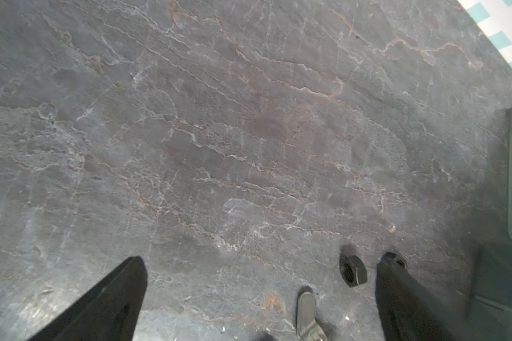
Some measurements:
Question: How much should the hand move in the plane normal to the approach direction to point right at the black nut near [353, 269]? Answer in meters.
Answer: right: 0.082 meters and down: 0.089 meters

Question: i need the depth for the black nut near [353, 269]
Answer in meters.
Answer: roughly 0.193 meters

